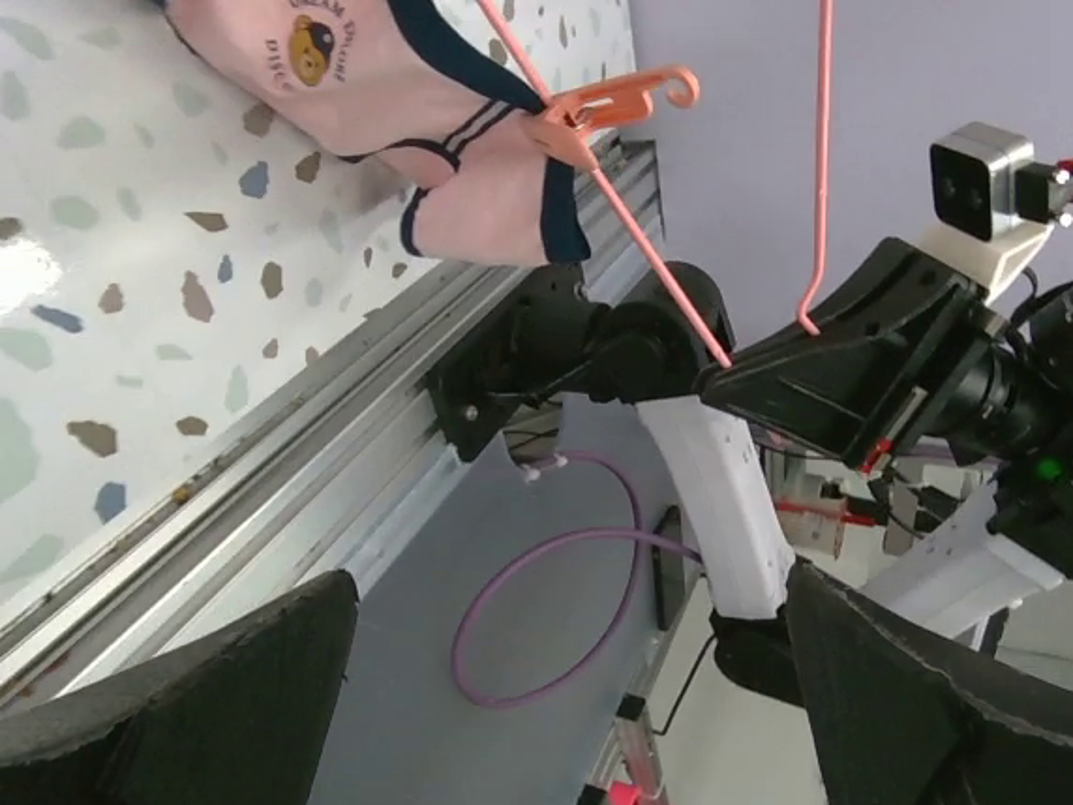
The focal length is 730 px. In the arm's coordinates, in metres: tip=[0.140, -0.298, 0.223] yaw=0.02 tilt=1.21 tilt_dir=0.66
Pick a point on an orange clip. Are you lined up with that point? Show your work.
Orange clip: at (619, 102)
Where the gripper would land if lowered straight down: left of the image
Error right in the image ≈ 0.130 m
Error up in the image ≈ 0.117 m
Image right, in the arm's axes = (cos(yaw), sin(yaw)) = (cos(0.02), sin(0.02)) = (1.000, 0.020)
Image up, in the arm's axes = (-sin(yaw), cos(yaw)) = (-0.020, 1.000)
Move = error right × image right + error up × image up = 0.130 × (1.000, 0.020) + 0.117 × (-0.020, 1.000) = (0.128, 0.120) m
Goal = tip + move = (0.140, -0.298) + (0.128, 0.120) = (0.268, -0.178) m
Distance to move = √(0.128² + 0.120²) = 0.175 m
Lined up (within 0.02 m)? 0.175 ≥ 0.02, so no
